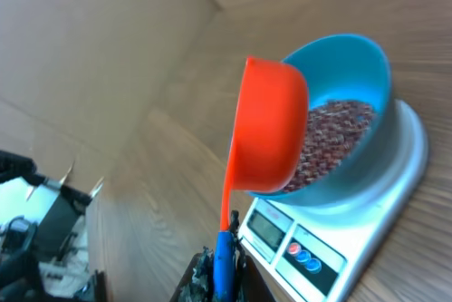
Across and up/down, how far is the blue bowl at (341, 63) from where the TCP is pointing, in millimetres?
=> 107 to the right, then 39 up
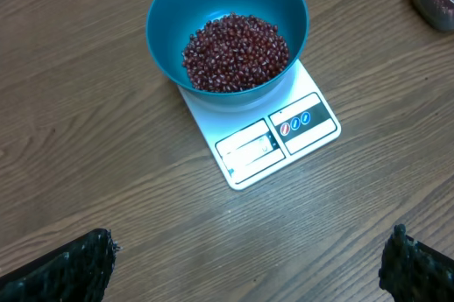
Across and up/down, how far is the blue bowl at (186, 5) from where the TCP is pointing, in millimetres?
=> 78 to the left, then 73 up
